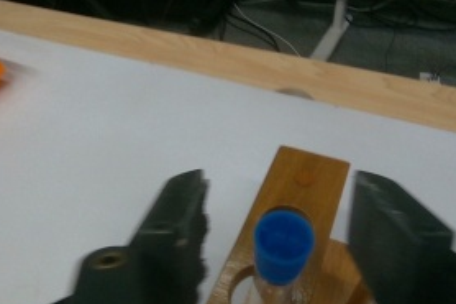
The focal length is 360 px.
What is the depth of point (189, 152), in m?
0.295
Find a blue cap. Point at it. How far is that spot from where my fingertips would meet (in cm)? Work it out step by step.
Where the fingertips would meet: at (270, 201), depth ≈ 11.2 cm
Blue cap: at (284, 239), depth ≈ 9.7 cm
Forward = object depth - fingertip depth = 9.7 - 11.2 = -1.5 cm
Right of the fingertips ≈ 0.3 cm
Down from the fingertips ≈ 0.9 cm
Distance = sqrt(forward^2 + right^2 + down^2) = sqrt((-1.5)^2 + 0.3^2 + 0.9^2) = 1.8 cm
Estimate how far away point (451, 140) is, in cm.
29.1
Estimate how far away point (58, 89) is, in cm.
36.0
